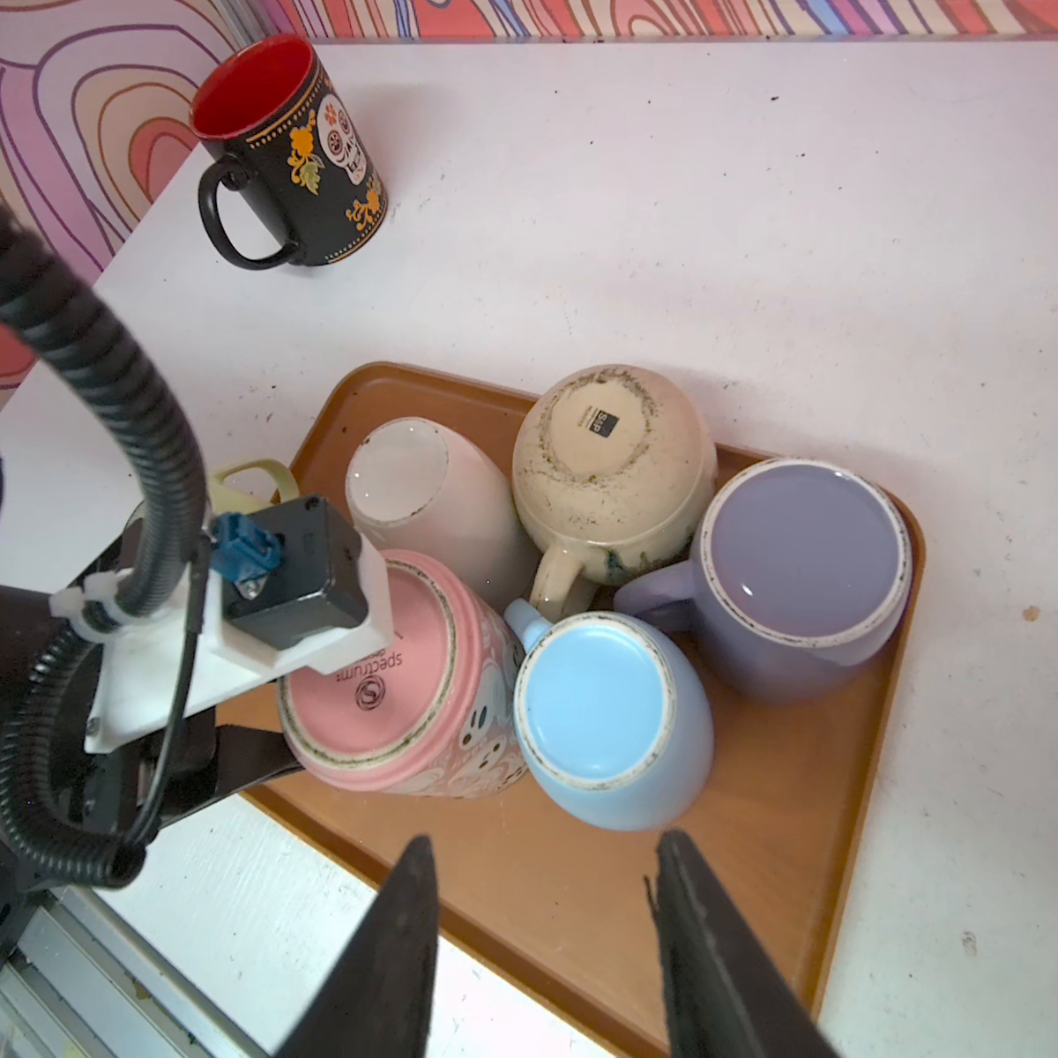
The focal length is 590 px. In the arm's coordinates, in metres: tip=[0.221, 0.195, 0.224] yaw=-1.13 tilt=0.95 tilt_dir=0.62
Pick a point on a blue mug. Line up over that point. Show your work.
Blue mug: at (604, 715)
Going straight down, the gripper lands at: (650, 854)
Error right in the image ≈ -0.005 m
Error up in the image ≈ 0.042 m
Image right, in the arm's axes = (cos(yaw), sin(yaw)) = (cos(-1.13), sin(-1.13)) = (0.427, -0.904)
Image up, in the arm's axes = (-sin(yaw), cos(yaw)) = (0.904, 0.427)
Move = error right × image right + error up × image up = -0.005 × (0.427, -0.904) + 0.042 × (0.904, 0.427) = (0.036, 0.022) m
Target = tip + move = (0.221, 0.195) + (0.036, 0.022) = (0.257, 0.217) m
Length of the move = √(0.036² + 0.022²) = 0.042 m
Already lined up (within 0.02 m)? 0.042 ≥ 0.02, so no
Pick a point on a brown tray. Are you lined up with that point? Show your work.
Brown tray: at (805, 825)
Going straight down, the gripper lands at: (650, 854)
Error right in the image ≈ 0.072 m
Error up in the image ≈ 0.011 m
Image right, in the arm's axes = (cos(yaw), sin(yaw)) = (cos(-1.13), sin(-1.13)) = (0.427, -0.904)
Image up, in the arm's axes = (-sin(yaw), cos(yaw)) = (0.904, 0.427)
Move = error right × image right + error up × image up = 0.072 × (0.427, -0.904) + 0.011 × (0.904, 0.427) = (0.041, -0.060) m
Target = tip + move = (0.221, 0.195) + (0.041, -0.060) = (0.262, 0.135) m
Length of the move = √(0.041² + (-0.060)²) = 0.073 m
Lined up (within 0.02 m)? 0.073 ≥ 0.02, so no
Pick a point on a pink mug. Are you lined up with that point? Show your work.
Pink mug: at (378, 683)
Going straight down, the gripper lands at: (650, 854)
Error right in the image ≈ -0.087 m
Error up in the image ≈ 0.053 m
Image right, in the arm's axes = (cos(yaw), sin(yaw)) = (cos(-1.13), sin(-1.13)) = (0.427, -0.904)
Image up, in the arm's axes = (-sin(yaw), cos(yaw)) = (0.904, 0.427)
Move = error right × image right + error up × image up = -0.087 × (0.427, -0.904) + 0.053 × (0.904, 0.427) = (0.011, 0.101) m
Target = tip + move = (0.221, 0.195) + (0.011, 0.101) = (0.232, 0.296) m
Length of the move = √(0.011² + 0.101²) = 0.102 m
Lined up (within 0.02 m)? 0.102 ≥ 0.02, so no
